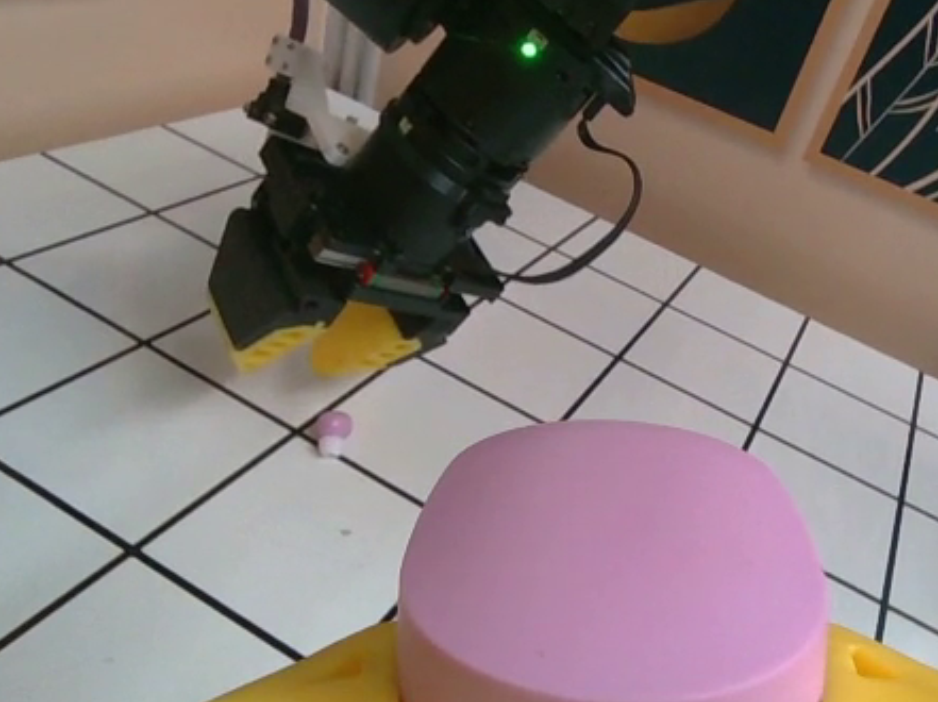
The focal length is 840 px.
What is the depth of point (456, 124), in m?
0.307
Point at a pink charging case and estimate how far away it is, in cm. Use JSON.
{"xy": [615, 603], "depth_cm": 6.8}
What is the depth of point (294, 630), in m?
0.331
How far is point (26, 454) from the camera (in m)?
0.360
